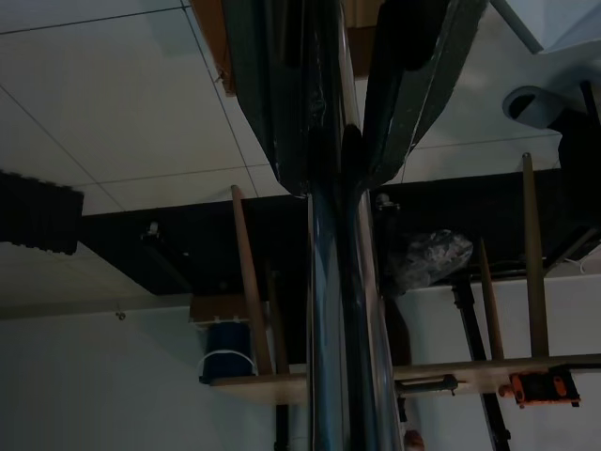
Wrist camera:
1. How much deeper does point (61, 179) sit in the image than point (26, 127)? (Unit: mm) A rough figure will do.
206 mm.
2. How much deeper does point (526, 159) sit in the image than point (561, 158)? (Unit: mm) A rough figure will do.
288 mm.
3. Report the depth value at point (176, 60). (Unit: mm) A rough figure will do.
900 mm.
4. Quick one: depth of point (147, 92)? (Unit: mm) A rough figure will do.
972 mm.
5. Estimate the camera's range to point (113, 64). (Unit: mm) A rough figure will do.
903 mm.
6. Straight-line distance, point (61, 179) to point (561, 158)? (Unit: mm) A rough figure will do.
1509 mm.
